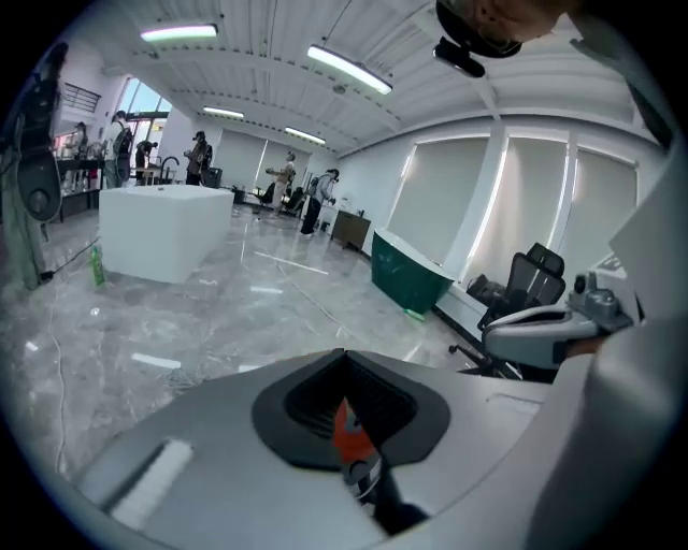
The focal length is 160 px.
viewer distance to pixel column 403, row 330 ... 1.32 m.
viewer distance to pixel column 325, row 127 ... 3.61 m.
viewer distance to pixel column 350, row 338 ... 1.03 m.
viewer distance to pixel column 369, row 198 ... 3.64 m.
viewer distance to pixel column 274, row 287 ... 1.27 m.
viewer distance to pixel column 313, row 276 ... 1.73 m.
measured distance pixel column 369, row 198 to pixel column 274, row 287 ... 3.28 m.
